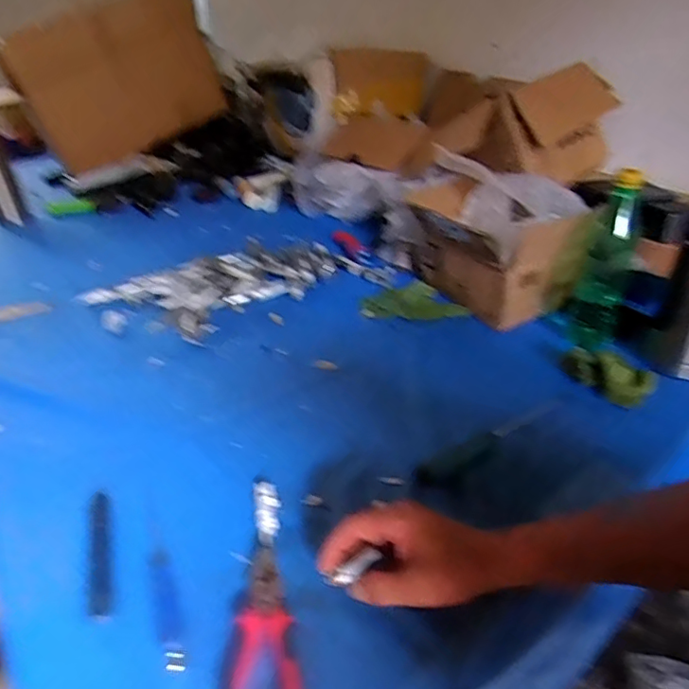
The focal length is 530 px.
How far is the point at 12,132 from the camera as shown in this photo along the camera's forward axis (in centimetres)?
164.1

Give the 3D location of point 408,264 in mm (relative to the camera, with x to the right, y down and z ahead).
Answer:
(111, -139, 924)

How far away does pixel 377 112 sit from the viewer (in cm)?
119.5

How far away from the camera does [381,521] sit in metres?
0.44

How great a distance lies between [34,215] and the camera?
4.068ft

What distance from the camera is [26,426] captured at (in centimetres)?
65.2

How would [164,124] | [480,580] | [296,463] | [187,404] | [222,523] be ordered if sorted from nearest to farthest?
1. [480,580]
2. [222,523]
3. [296,463]
4. [187,404]
5. [164,124]

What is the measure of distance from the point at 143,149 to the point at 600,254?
1232 mm

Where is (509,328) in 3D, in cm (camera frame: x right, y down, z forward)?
(23.8, -2.3, 76.5)

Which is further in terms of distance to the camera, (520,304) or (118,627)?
(520,304)

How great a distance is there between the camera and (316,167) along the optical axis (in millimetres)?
1035

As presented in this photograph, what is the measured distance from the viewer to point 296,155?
4.409 ft

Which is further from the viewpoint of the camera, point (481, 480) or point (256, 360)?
point (256, 360)

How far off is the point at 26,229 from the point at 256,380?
2.740ft

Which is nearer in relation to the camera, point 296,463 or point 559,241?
point 296,463

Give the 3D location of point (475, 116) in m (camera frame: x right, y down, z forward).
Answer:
(0.223, -0.387, 0.901)

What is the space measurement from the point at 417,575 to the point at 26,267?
3.060 ft

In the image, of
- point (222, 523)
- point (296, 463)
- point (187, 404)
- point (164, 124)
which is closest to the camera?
point (222, 523)

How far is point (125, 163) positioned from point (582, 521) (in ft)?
4.55

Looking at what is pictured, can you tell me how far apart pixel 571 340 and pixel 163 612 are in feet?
1.93

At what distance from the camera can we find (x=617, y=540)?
15.71 inches

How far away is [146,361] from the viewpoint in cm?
75.1

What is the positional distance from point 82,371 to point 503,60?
48.68 inches
